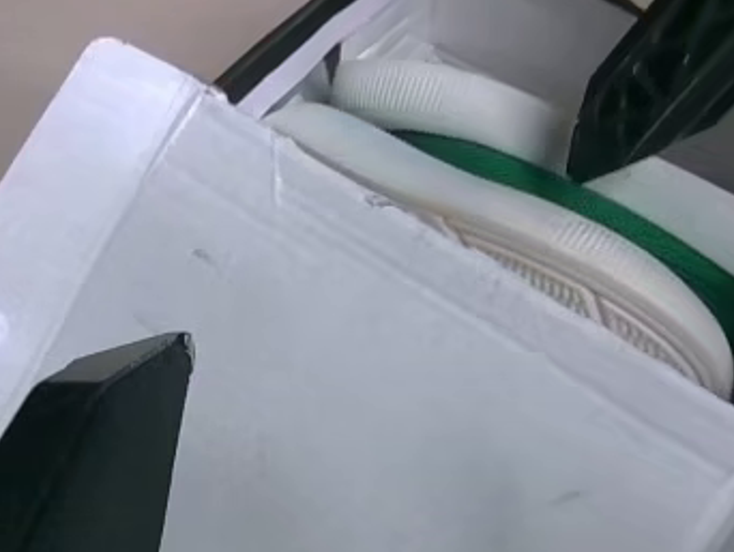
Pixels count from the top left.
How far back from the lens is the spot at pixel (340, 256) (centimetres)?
21.1
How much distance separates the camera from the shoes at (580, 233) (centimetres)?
20.5
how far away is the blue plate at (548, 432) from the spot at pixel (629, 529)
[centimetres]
blue plate not found
